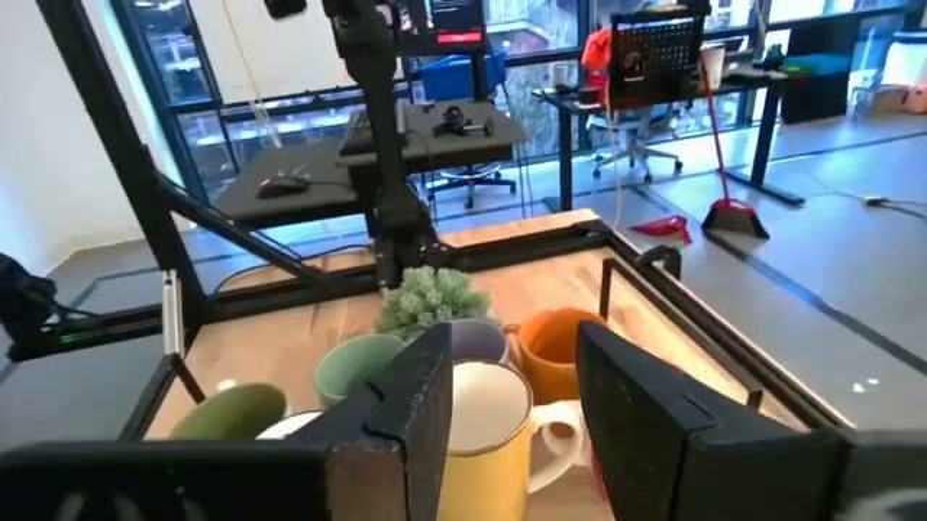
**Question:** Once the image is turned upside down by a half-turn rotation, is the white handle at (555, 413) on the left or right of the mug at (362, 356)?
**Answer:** left

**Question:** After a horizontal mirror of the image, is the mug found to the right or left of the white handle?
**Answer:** right

